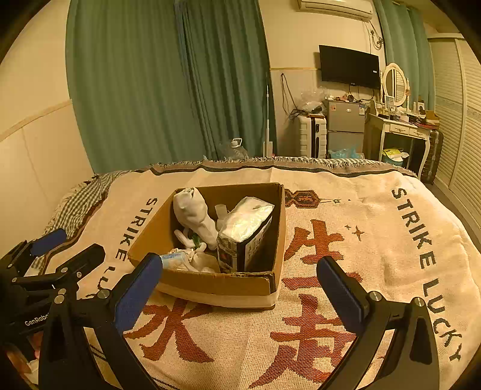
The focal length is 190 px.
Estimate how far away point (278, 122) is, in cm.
192.5
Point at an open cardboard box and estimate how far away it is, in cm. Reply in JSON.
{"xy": [210, 282], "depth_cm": 19.7}
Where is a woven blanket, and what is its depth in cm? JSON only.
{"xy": [376, 228], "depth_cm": 31.5}
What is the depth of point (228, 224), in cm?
23.7
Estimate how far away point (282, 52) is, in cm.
145.9
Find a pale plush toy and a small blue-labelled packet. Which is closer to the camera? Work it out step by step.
Pale plush toy: at (195, 213), depth ≈ 31.3 cm
Small blue-labelled packet: at (173, 259), depth ≈ 25.9 cm
Compare the depths: 25.9 < 31.3
Closer to the camera: small blue-labelled packet
